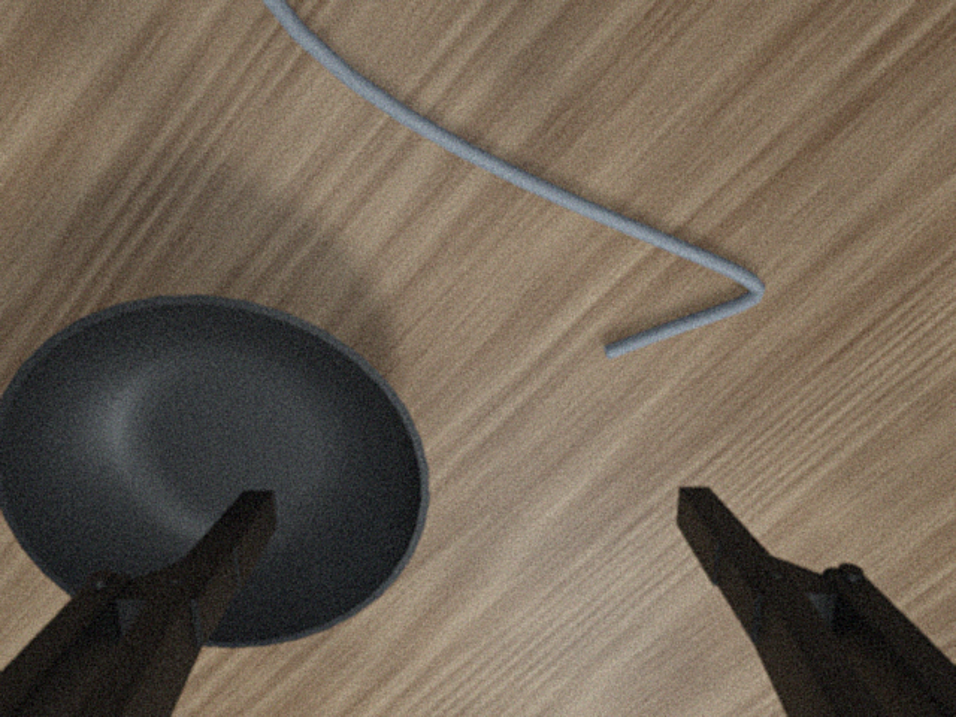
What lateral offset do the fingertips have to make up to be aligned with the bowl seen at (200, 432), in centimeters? Left 10.4 centimeters
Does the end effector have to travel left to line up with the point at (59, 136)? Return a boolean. True
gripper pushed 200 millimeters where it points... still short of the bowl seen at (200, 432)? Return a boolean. False
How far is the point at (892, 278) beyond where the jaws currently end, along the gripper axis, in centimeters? Approx. 8.8 centimeters
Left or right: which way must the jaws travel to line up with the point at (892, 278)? Right
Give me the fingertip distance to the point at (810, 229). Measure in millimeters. Approx. 162 millimeters
